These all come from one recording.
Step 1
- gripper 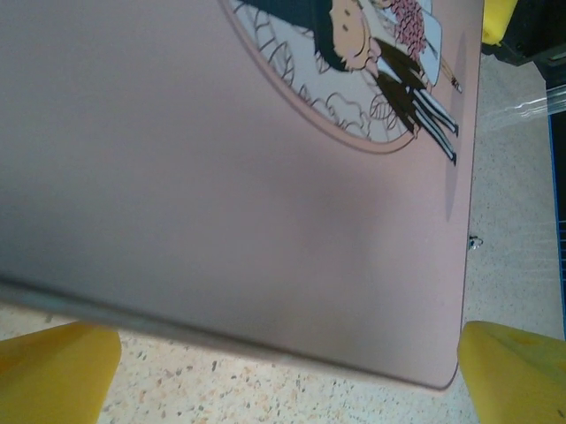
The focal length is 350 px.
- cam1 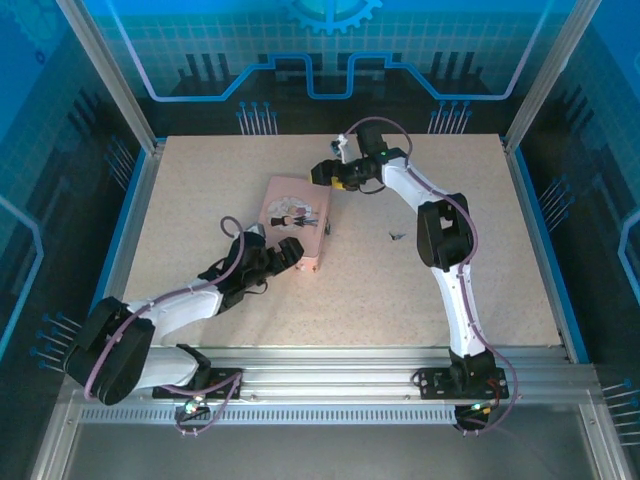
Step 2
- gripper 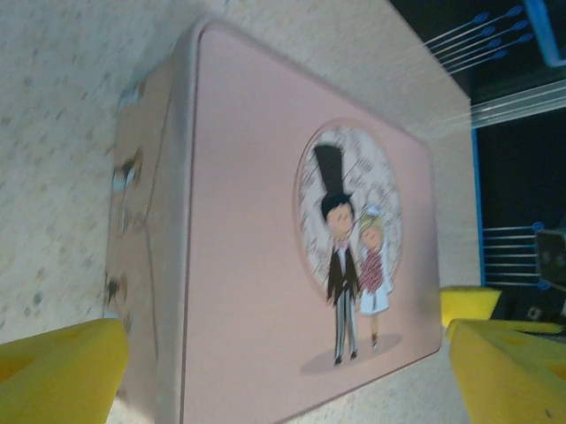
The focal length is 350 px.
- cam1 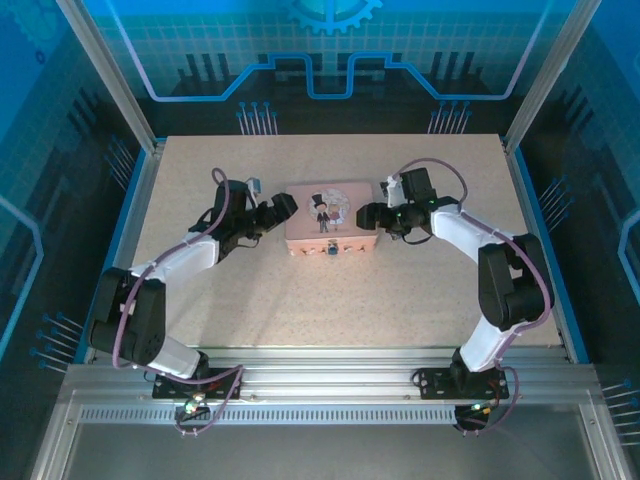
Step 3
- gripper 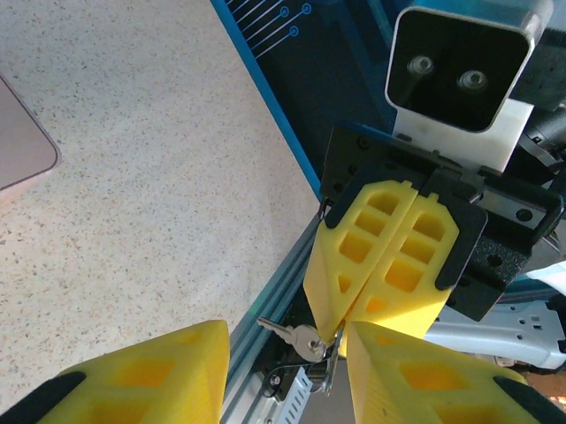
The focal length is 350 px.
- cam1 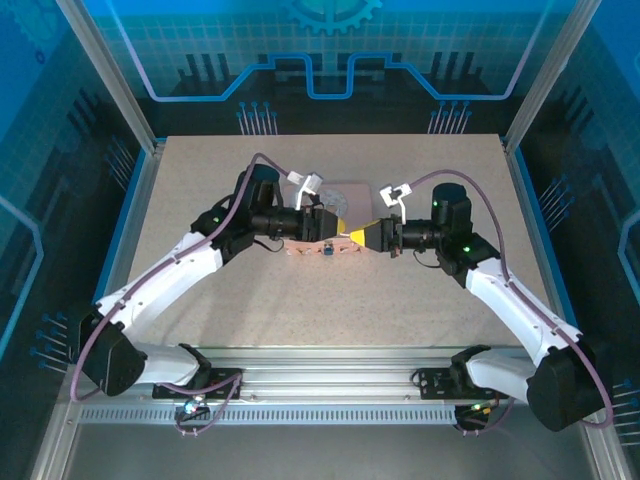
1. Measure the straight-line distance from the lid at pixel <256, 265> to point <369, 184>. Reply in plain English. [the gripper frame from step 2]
roughly 10.8 cm
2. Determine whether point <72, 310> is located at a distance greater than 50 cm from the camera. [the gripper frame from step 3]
Nope.
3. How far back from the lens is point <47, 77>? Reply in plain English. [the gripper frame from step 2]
It's about 17.4 cm away.
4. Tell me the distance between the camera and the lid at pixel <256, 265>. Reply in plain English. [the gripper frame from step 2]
The camera is 15.0 cm from the lid at pixel <256, 265>.
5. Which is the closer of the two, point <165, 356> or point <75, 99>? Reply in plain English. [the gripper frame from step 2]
Point <165, 356> is closer.
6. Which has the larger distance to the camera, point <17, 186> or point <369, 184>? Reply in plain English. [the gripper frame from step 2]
I'd go with point <369, 184>.
